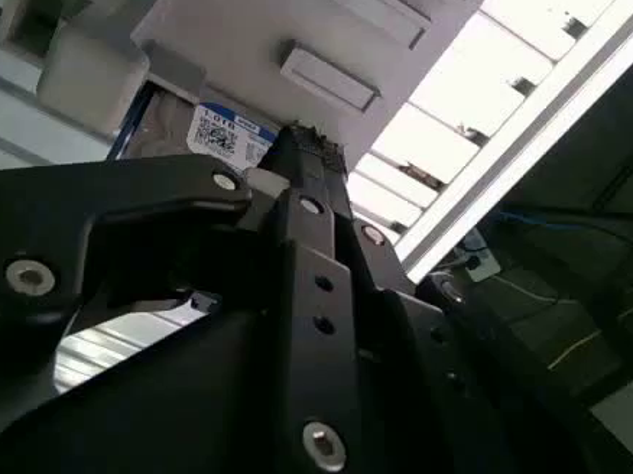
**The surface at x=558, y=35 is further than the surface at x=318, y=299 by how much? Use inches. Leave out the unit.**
9.2

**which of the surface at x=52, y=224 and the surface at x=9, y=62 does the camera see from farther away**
surface at x=9, y=62

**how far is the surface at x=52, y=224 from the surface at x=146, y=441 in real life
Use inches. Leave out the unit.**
1.3

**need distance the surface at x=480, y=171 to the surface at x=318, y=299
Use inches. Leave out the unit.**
12.1

